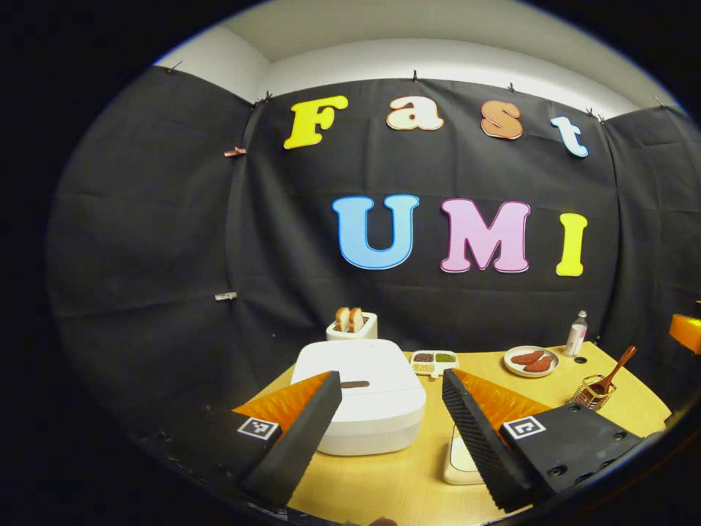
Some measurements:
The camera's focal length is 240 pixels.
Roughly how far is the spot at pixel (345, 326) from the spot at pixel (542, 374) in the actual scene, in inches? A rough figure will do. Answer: 26 inches
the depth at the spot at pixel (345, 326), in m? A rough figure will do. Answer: 0.73 meters
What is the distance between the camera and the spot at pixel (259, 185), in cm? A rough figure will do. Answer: 95 centimeters
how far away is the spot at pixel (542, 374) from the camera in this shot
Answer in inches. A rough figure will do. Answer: 17 inches
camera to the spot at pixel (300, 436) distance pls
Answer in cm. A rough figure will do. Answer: 7 centimeters
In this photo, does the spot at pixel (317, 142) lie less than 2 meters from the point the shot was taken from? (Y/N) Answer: Y
